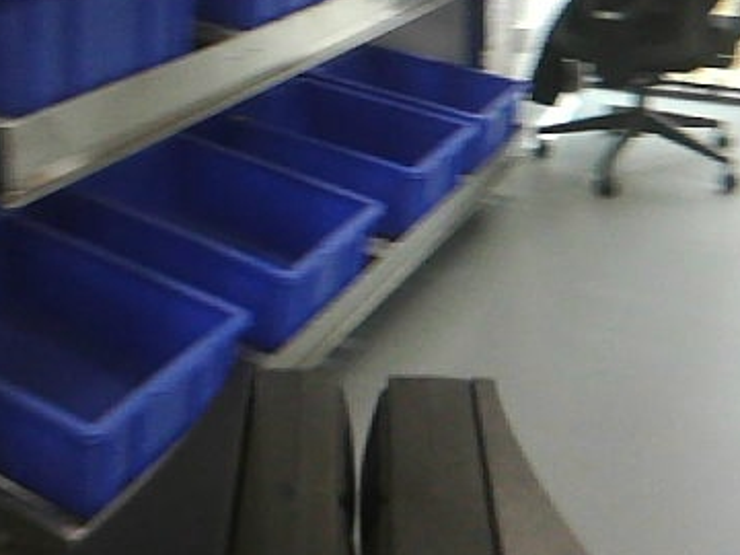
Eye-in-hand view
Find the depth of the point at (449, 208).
242.7cm.
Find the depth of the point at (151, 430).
137.3cm.
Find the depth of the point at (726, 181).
295.2cm.
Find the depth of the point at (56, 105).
116.3cm.
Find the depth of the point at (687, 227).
268.7cm.
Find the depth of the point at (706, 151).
312.1cm.
